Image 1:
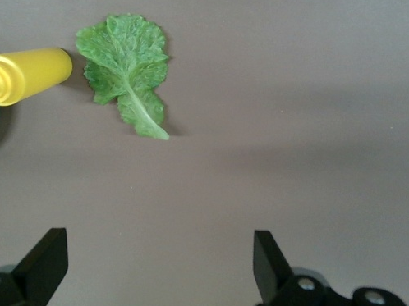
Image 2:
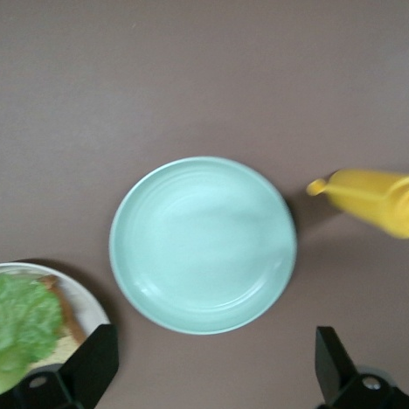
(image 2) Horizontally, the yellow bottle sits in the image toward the right.
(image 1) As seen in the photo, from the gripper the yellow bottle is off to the left.
